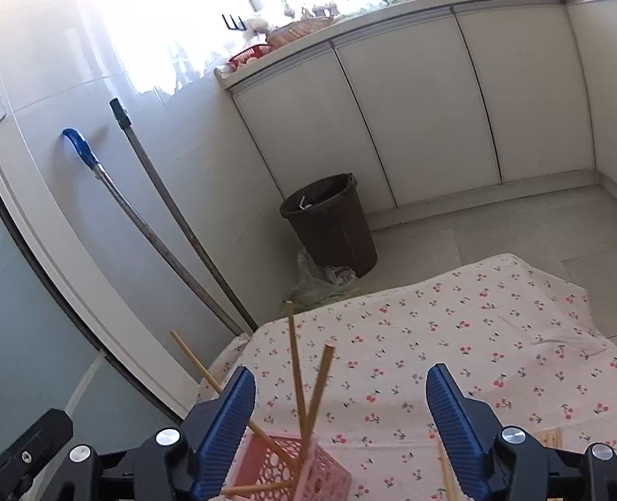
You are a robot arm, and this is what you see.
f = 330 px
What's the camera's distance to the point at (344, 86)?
38.5 inches
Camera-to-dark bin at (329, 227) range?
38.2 inches
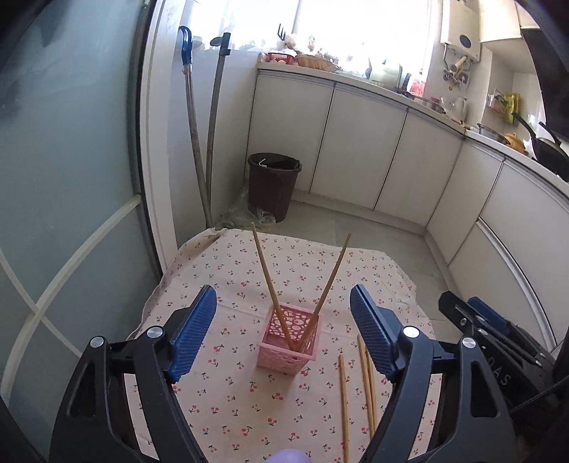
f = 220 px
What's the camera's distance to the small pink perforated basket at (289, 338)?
12.1 inches
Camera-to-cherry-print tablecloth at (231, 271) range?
18.6 inches
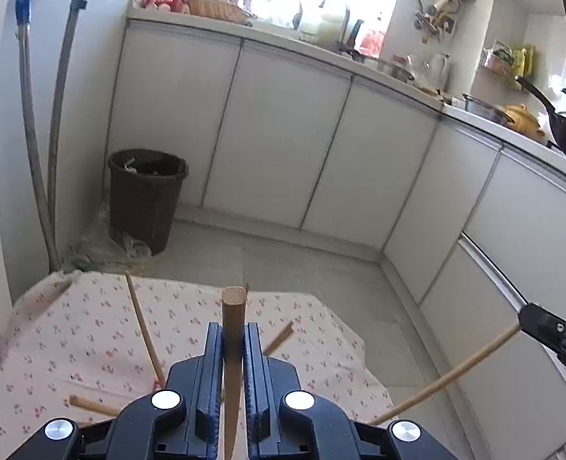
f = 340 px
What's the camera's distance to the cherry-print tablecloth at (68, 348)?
15.7 inches
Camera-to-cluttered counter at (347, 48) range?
54.7 inches
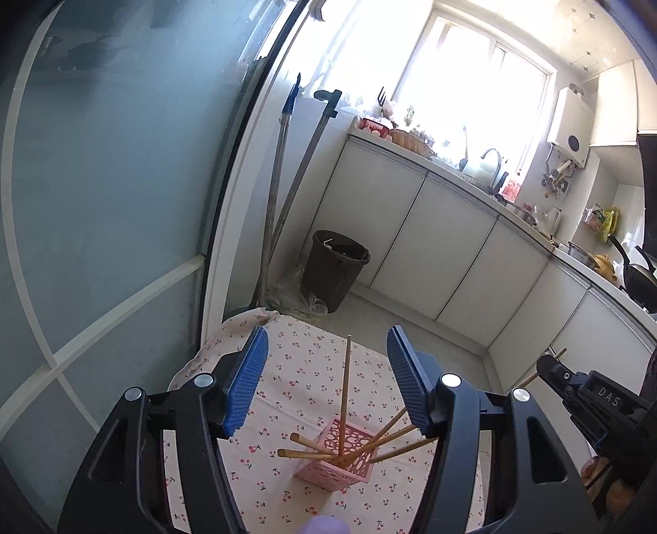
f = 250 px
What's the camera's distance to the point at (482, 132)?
53.0 inches
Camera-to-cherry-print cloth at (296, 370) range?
18.0 inches
